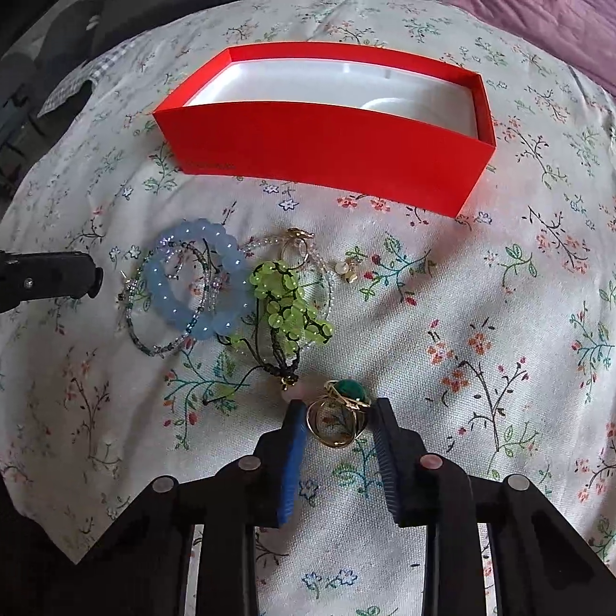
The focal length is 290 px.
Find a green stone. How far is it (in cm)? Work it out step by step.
Pixel: (348, 388)
Edge pixels: (334, 385), (365, 392)
Size in pixels = sqrt((365 - 334)^2 + (392 - 385)^2) = 32 px
Real size ≈ 1.3 cm
Distance = focal length * real size / size in pixels = 290 * 1.3 / 32 = 11.8 cm
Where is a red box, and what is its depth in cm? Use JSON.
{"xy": [390, 157], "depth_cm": 11.7}
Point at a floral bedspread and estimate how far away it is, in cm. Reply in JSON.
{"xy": [543, 332], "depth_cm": 12.3}
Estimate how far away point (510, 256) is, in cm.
13.4
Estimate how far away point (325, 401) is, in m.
0.119
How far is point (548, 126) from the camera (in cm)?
16.4
